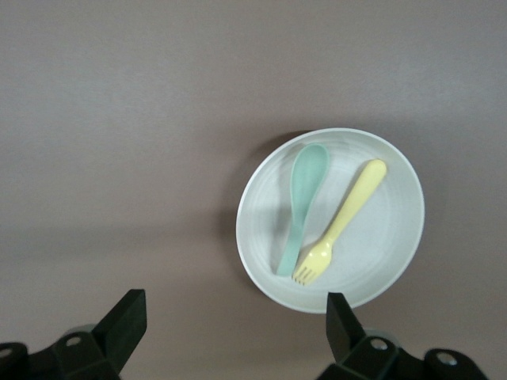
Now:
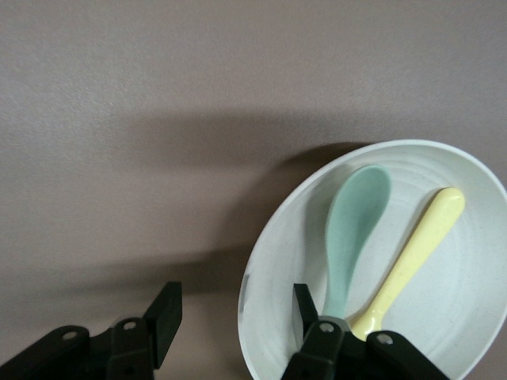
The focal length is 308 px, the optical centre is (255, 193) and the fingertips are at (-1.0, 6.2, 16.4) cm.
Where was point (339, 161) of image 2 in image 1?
[292, 141]
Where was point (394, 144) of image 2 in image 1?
[329, 130]
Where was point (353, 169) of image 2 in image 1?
[304, 146]
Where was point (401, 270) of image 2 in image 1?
[344, 213]
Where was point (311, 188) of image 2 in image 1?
[280, 158]
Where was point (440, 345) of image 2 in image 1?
[376, 268]
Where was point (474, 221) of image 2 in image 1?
[396, 182]
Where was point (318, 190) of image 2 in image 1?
[285, 159]
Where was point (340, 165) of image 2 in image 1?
[297, 144]
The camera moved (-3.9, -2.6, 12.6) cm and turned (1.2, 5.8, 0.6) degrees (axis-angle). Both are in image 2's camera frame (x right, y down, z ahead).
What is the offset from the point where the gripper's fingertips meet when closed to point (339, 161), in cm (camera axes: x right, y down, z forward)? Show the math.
Same point in image 1: (292, 141)
Lens distortion: small
Without the rotation = (292, 141) rotated by (-1.2, -5.8, -0.6) degrees = (260, 148)
Shift in x = 260 - 339 = -79 px
Pixels from centre = 260 - 255 = 5 px
Depth = (focal length * move right - pixels from centre * move ahead) / shift = (308 * (-3.9) - 5 * 12.6) / (-79) = (-1201.2 - 63) / (-79) = -1264.2 / (-79) = 16.0 cm
Right of the camera = (x - centre x) * depth / focal length = (339 - 255) * 16.0 / 308 = 4.4 cm
Down from the camera = (y - centre y) * depth / focal length = (161 - 193) * 16.0 / 308 = -1.7 cm
From the fingertips = (right, down, depth) - fingertips = (4.4, -1.7, 16.0) - (-1.0, 6.2, 16.4) = (5.4, -7.9, -0.4) cm
Would the fingertips close on that exact spot? no
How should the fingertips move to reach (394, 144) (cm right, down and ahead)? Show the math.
Same point in image 1: (329, 130)
Lens distortion: small
Without the rotation = (329, 130) rotated by (-1.2, -5.8, -0.6) degrees = (296, 137)
Shift in x = 296 - 394 = -98 px
Pixels from centre = 296 - 255 = 41 px
Depth = (focal length * move right - pixels from centre * move ahead) / shift = (308 * (-3.9) - 41 * 12.6) / (-98) = (-1201.2 - 516.6) / (-98) = -1717.8 / (-98) = 17.5 cm
Right of the camera = (x - centre x) * depth / focal length = (394 - 255) * 17.5 / 308 = 7.9 cm
Down from the camera = (y - centre y) * depth / focal length = (144 - 193) * 17.5 / 308 = -2.8 cm
From the fingertips = (right, down, depth) - fingertips = (7.9, -2.8, 17.5) - (-1.0, 6.2, 16.4) = (8.9, -9.0, 1.1) cm
Would the fingertips close on that exact spot? no
